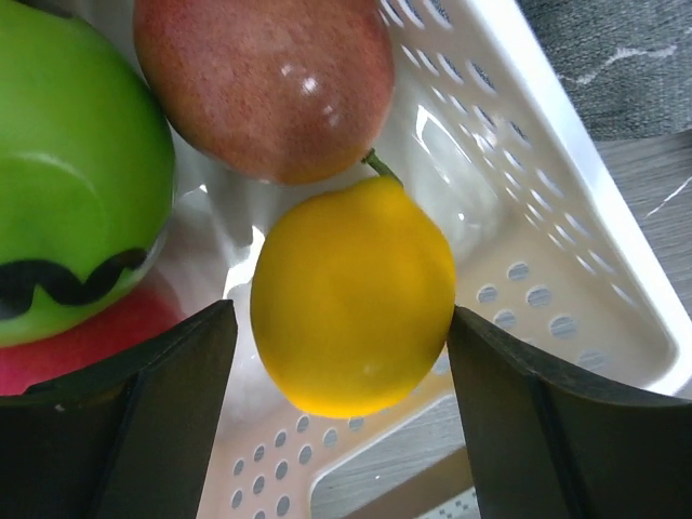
Question: Work out how far the speckled reddish-brown round fruit near column 265, row 81 is from the camera's viewpoint. I need it in metres. Just the number.
Answer: 0.086

Question: Looking at this photo, is the smooth yellow lemon-shaped fruit near column 351, row 297 or the glossy bright green fruit near column 76, row 162 farther from where the picture was taken?
Answer: smooth yellow lemon-shaped fruit

Question: If I drew a straight line from the glossy bright green fruit near column 76, row 162 to the smooth yellow lemon-shaped fruit near column 351, row 297, how long would it be? I need it in metres. Just the number.
Answer: 0.067

Question: between the white perforated plastic basket near column 562, row 249 and point column 24, row 239 which is further from camera
Answer: white perforated plastic basket near column 562, row 249

Question: The red fruit near column 65, row 351 — depth? I need it in metres. Just the number.
Answer: 0.112

Question: Is the separation between point column 98, row 394 and the camera under 0.1 m? (Y/N)
Answer: Y

Question: which one is more distant point column 157, row 297 or point column 253, row 446
Answer: point column 253, row 446

